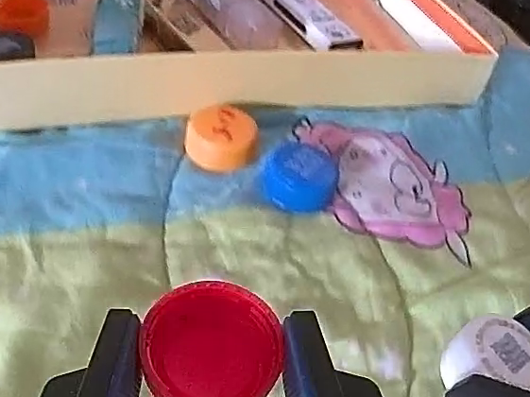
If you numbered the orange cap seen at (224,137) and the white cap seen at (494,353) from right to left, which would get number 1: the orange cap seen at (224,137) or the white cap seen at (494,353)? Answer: The white cap
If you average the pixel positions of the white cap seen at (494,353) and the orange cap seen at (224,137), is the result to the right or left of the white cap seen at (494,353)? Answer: Left
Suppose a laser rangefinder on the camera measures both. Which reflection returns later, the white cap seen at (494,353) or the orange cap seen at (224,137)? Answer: The orange cap
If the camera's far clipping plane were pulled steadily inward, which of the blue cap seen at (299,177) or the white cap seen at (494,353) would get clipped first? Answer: The blue cap
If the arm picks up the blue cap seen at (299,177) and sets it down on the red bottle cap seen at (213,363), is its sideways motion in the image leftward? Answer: Yes
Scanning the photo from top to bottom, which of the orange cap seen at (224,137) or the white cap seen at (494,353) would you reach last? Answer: The white cap
